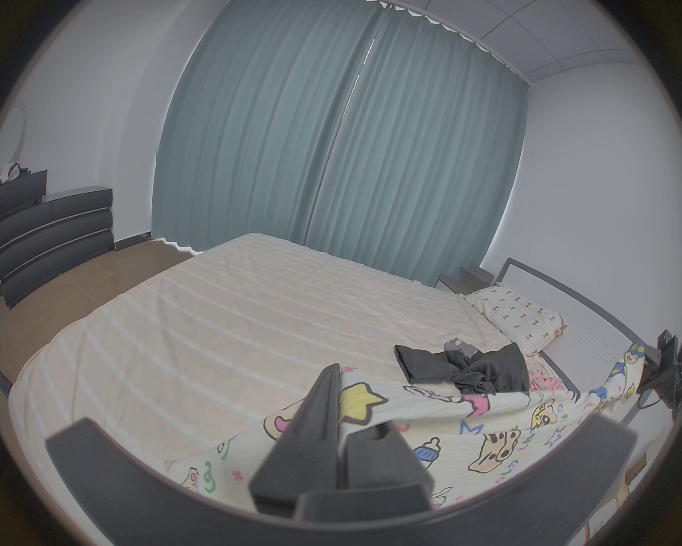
What is the distance between the camera and the spot at x=427, y=266?
[a] 155.3 centimetres [b] 80.4 centimetres
=> [a] 155.3 centimetres
How far is it from the spot at x=369, y=128 over to the spot at x=208, y=296?
[a] 145.4 centimetres [b] 93.9 centimetres
=> [a] 145.4 centimetres
How far away from the viewer does the spot at x=434, y=173 sit?
[a] 126.0 centimetres [b] 86.5 centimetres [c] 267.2 centimetres [d] 183.5 centimetres
=> [a] 126.0 centimetres
For this image, is the camera closer to the spot at x=378, y=108 or not, when compared with the spot at x=241, y=325?
[a] No [b] Yes
=> [a] No
Are the camera and the spot at x=369, y=128 separated by more than 50 centimetres?
[a] Yes [b] No
=> [a] Yes
What's farther from the viewpoint: the spot at x=410, y=174 or the spot at x=208, y=296?
[a] the spot at x=208, y=296 [b] the spot at x=410, y=174
=> [b] the spot at x=410, y=174
